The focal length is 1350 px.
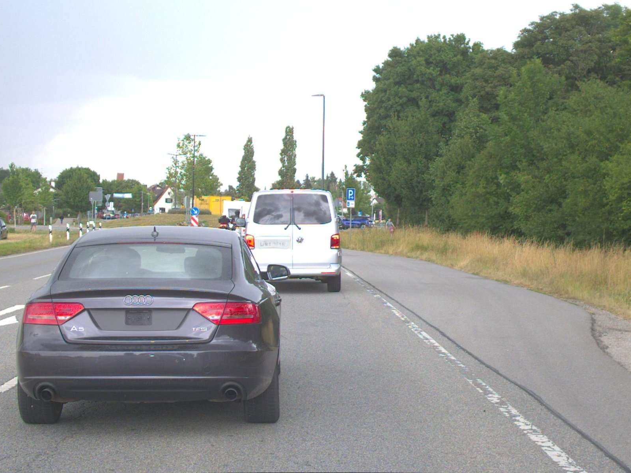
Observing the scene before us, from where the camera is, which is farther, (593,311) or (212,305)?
(593,311)

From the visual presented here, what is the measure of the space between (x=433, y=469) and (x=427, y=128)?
6682 cm

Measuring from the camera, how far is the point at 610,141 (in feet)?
142

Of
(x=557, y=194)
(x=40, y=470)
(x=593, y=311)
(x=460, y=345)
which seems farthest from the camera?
(x=557, y=194)

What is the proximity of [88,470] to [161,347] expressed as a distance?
38.7 inches

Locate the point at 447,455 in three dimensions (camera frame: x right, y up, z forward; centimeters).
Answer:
(84, -138, 859)

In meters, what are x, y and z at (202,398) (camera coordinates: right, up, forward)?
(-0.71, -1.01, 8.52)

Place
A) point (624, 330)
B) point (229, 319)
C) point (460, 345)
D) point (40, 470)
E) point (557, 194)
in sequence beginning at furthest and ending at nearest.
point (557, 194) → point (624, 330) → point (460, 345) → point (229, 319) → point (40, 470)

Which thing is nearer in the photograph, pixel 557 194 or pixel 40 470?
pixel 40 470

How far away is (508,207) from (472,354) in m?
39.0

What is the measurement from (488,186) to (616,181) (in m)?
13.0

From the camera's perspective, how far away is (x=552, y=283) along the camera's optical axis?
1240 inches

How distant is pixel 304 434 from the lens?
9.25m

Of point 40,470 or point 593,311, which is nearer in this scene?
point 40,470

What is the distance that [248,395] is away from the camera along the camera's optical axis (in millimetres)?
8627

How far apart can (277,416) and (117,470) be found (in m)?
1.43

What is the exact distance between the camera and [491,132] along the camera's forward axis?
219 feet

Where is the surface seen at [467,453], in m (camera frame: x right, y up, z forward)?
(0.96, -1.37, 8.59)

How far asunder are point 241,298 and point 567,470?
2291 mm

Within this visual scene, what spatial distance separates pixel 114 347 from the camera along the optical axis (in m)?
8.58

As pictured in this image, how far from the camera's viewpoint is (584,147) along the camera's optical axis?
159 ft

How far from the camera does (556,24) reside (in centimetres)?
7293

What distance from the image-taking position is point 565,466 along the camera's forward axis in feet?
27.2
